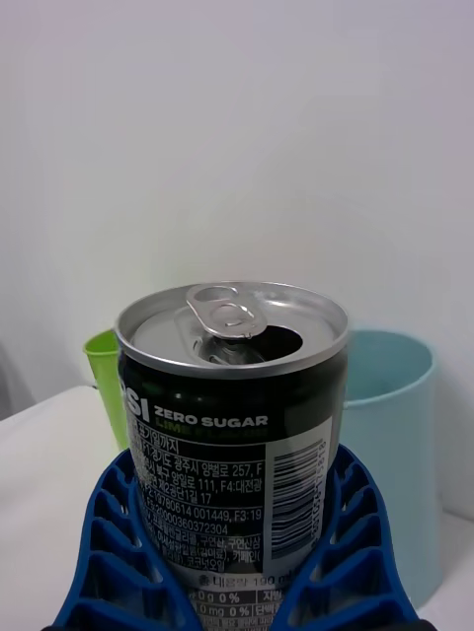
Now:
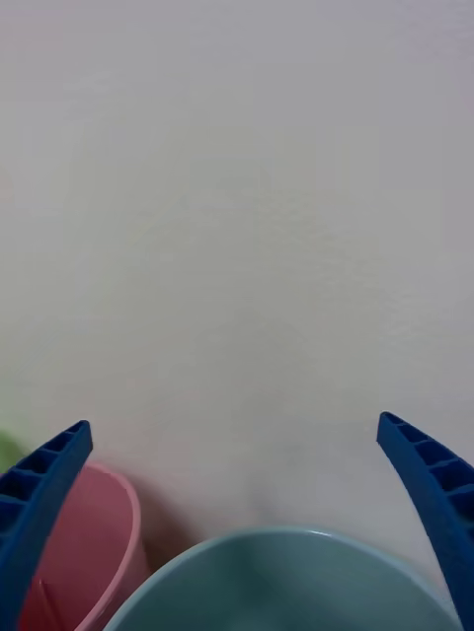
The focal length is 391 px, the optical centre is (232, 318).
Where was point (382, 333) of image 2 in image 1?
[396, 228]
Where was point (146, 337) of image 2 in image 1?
[280, 248]
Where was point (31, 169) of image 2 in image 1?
[223, 166]
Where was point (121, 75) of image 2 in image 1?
[272, 118]
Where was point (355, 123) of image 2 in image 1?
[378, 131]
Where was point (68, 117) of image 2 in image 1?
[245, 139]
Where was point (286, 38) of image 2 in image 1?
[348, 97]
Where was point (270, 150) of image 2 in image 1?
[342, 146]
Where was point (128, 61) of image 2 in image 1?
[276, 111]
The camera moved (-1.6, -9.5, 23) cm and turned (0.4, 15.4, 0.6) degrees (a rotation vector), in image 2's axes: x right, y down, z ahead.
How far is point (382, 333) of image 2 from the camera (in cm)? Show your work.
Same point in image 1: (396, 228)
Lens distortion: small
Corrected for the turn = (396, 228) rotated by (-0.4, -15.4, -0.6) degrees = (281, 236)
Disparity in x = 281 - 382 = -101 px
Pixels from centre = 281 - 232 = 49 px
Depth = (focal length · move right - pixels from centre · move ahead) / disparity = (391 · (-1.6) - 49 · 23) / (-101) = (-625.6 - 1127) / (-101) = -1752.6 / (-101) = 17.4 cm
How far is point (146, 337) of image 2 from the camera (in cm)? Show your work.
Same point in image 1: (280, 248)
Lens distortion: small
Corrected for the turn = (280, 248) rotated by (-0.4, -15.4, -0.6) degrees = (174, 251)
Disparity in y = 251 - 337 = -86 px
Pixels from centre = 251 - 318 = -67 px
Depth = (focal length · move down - pixels from centre · move ahead) / disparity = (391 · (-9.5) - (-67) · 23) / (-86) = (-3714.5 - (-1541)) / (-86) = -2173.5 / (-86) = 25.3 cm
